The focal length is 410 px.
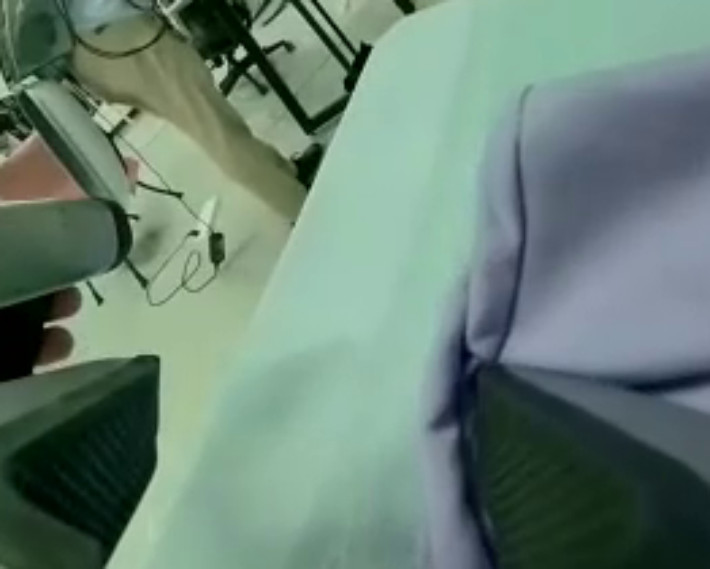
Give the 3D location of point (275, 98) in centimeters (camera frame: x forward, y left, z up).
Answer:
(199.3, 42.3, 98.0)

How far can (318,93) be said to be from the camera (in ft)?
5.68

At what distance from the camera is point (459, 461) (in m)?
0.13

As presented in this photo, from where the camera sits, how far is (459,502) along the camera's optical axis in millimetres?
124

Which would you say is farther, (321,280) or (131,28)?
(131,28)

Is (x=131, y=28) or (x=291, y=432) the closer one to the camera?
(x=291, y=432)

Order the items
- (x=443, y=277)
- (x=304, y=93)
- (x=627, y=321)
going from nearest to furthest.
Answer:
1. (x=627, y=321)
2. (x=443, y=277)
3. (x=304, y=93)

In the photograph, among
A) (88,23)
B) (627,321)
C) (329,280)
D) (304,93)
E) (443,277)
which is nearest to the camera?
(627,321)

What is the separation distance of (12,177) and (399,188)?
1749 millimetres

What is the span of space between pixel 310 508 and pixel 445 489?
0.251 ft

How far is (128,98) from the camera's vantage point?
86.0 cm

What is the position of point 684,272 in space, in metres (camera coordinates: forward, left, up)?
(0.133, -0.120, -0.002)

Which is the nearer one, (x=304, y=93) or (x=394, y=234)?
(x=394, y=234)

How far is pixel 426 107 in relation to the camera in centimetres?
24.6

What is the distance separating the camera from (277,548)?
176 mm

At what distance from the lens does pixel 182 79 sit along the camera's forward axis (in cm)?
86.7

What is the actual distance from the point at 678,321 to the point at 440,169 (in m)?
0.14

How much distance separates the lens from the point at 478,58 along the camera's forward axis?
0.24 m

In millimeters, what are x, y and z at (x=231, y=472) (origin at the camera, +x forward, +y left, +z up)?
(208, 61, -100)

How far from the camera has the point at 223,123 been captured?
996 millimetres

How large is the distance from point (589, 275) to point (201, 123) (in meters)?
1.04

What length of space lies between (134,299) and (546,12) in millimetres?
2056

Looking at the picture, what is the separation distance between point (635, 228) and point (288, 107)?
150.7 centimetres
